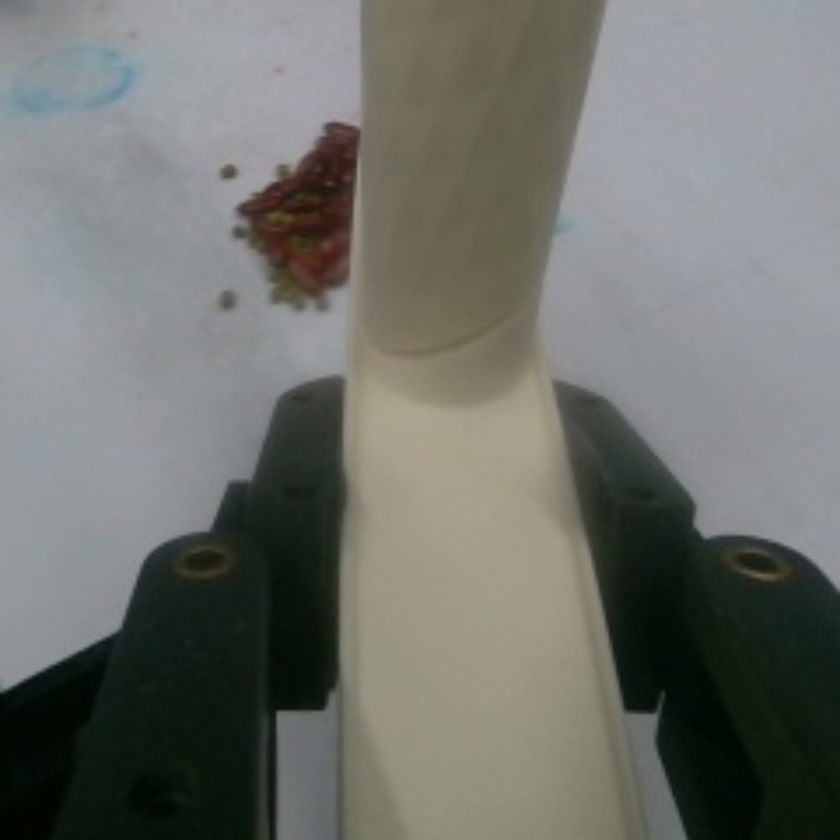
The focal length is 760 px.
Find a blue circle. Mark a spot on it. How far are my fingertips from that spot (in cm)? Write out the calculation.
Where the fingertips would meet: at (436, 463), depth ~ 11.2 cm
Blue circle: at (75, 78), depth ~ 31.6 cm
Forward = object depth - fingertip depth = 31.6 - 11.2 = 20.4 cm
Right of the fingertips ~ -13.5 cm
Down from the fingertips ~ -14.9 cm
Total distance = sqrt(forward**2 + right**2 + down**2) = sqrt(20.4**2 + (-13.5)**2 + (-14.9)**2) = 28.6 cm
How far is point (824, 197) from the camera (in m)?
0.27
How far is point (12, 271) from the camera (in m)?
0.26
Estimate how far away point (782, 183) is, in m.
0.27
